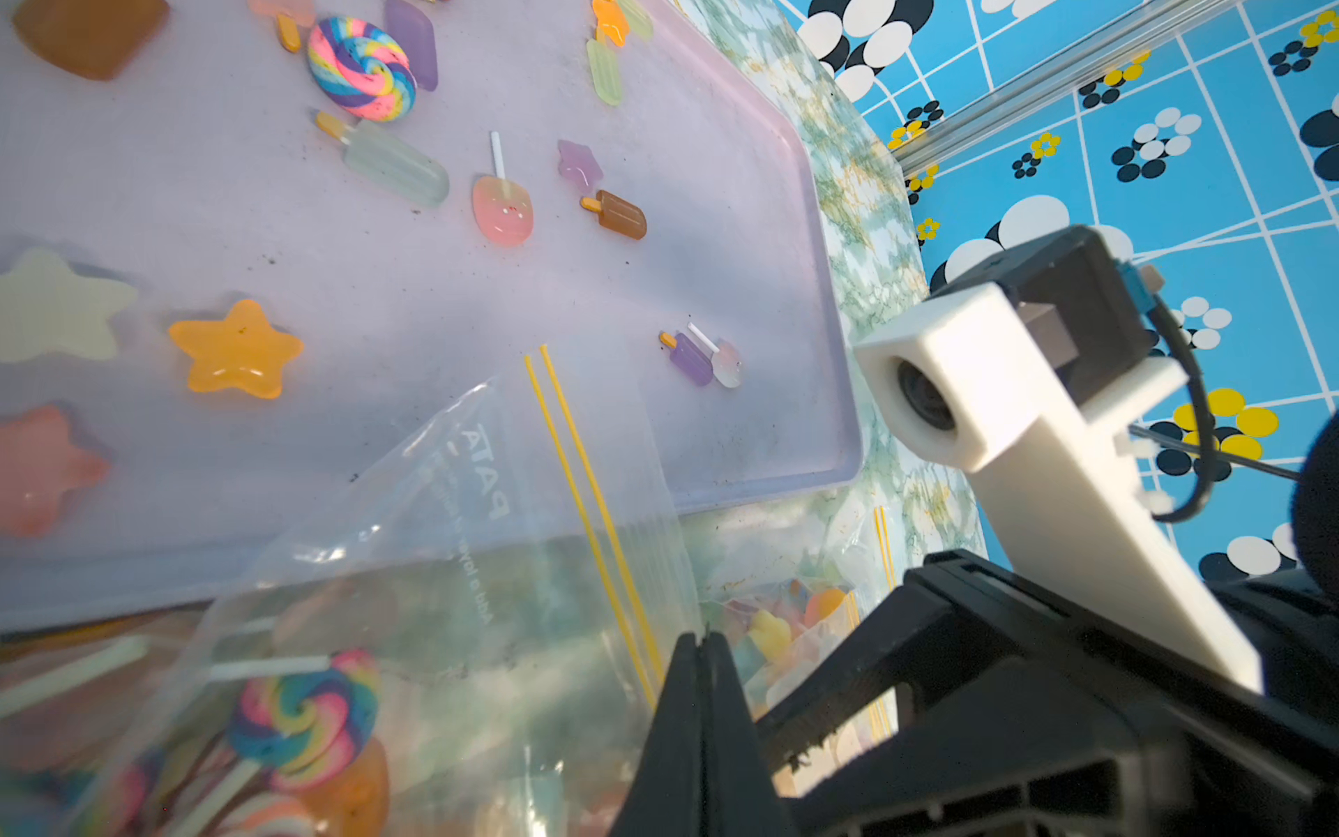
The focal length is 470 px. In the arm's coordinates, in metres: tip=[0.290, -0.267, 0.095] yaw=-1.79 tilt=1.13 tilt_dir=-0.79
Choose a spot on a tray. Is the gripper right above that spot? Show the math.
Tray: at (174, 172)
Spot straight below the gripper: (491, 640)
Offset right in the picture ≈ -0.099 m
Offset up in the picture ≈ 0.099 m
Picture right, in the arm's axes = (cos(yaw), sin(yaw)) = (cos(-1.79), sin(-1.79)) = (-0.217, -0.976)
Picture up, in the arm's axes = (-sin(yaw), cos(yaw)) = (0.976, -0.217)
Move = offset right · picture right + offset up · picture up = -0.099 · (-0.217, -0.976) + 0.099 · (0.976, -0.217) = (0.118, 0.075) m
Target = tip + move = (0.290, -0.267) + (0.118, 0.075) = (0.408, -0.192) m
Distance to move = √(0.118² + 0.075²) = 0.140 m
Lined up (within 0.02 m)? 0.140 ≥ 0.02, so no
